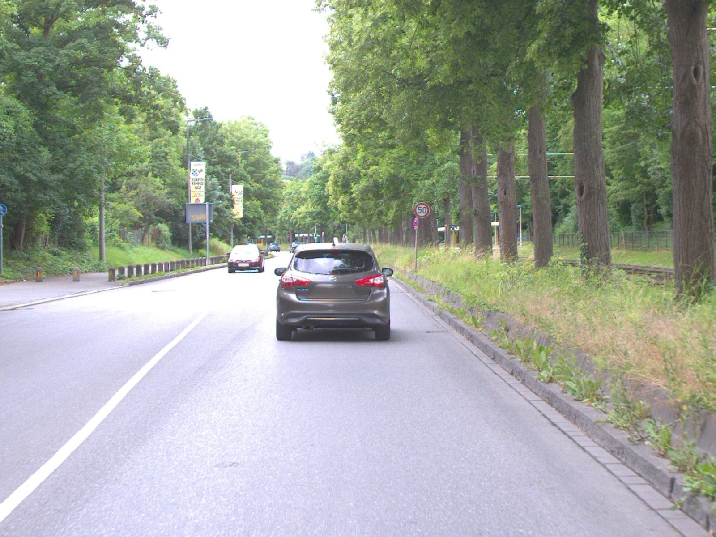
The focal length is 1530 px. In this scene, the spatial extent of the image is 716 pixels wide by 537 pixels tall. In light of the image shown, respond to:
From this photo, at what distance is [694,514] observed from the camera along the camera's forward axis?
8.45 m

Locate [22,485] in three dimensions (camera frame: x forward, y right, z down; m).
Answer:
(9.71, -2.12, 1.36)

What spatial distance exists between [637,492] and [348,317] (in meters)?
13.2

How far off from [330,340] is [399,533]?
16.0m

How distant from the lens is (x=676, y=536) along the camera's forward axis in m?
8.01

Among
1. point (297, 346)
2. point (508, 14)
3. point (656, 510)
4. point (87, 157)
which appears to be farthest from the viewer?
point (87, 157)

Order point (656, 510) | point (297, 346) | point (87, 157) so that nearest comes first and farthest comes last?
point (656, 510), point (297, 346), point (87, 157)

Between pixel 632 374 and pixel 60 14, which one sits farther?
pixel 60 14

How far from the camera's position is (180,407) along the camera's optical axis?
1422 cm

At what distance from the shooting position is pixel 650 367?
1113 centimetres

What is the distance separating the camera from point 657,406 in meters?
11.9

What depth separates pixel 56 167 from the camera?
59870mm

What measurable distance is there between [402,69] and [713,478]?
100 ft

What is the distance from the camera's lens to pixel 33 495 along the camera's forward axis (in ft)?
30.5

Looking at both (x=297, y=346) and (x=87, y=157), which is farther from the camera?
(x=87, y=157)

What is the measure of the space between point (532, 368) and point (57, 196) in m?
43.9

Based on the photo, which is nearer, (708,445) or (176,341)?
(708,445)

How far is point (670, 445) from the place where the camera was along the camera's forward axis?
9852 millimetres

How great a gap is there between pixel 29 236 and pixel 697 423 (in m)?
58.1

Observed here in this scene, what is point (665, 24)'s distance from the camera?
24820 mm

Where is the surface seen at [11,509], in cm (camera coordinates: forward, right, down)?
(894, -202, 139)

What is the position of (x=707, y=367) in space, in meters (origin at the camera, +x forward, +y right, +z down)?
(9.51, 2.17, 0.61)

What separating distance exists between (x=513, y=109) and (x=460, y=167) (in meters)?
28.8
